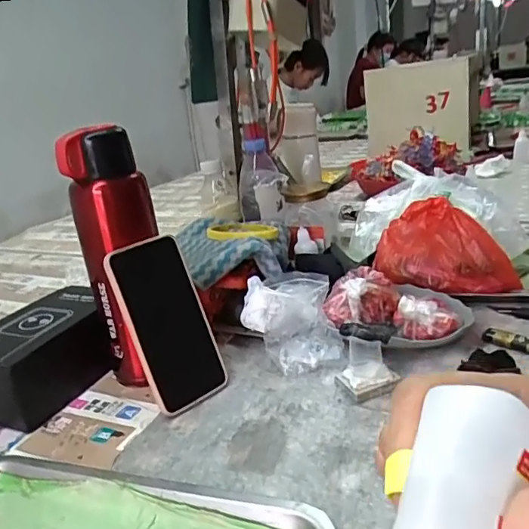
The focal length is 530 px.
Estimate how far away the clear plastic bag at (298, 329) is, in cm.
58.1
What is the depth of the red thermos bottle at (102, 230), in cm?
53.7
